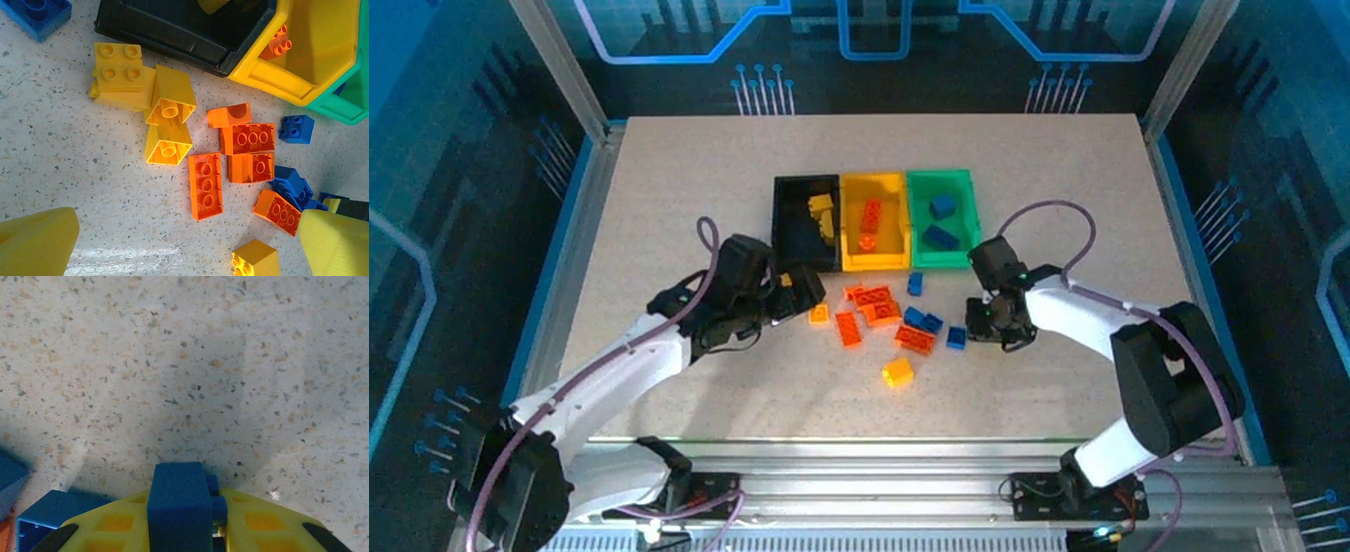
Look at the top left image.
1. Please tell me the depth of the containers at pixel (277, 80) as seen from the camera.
about 228 millimetres
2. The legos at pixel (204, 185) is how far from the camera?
about 227 millimetres
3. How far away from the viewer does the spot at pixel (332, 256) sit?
about 72 millimetres
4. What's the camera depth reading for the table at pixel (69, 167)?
about 174 millimetres
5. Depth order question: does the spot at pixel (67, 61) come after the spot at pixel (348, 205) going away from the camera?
no
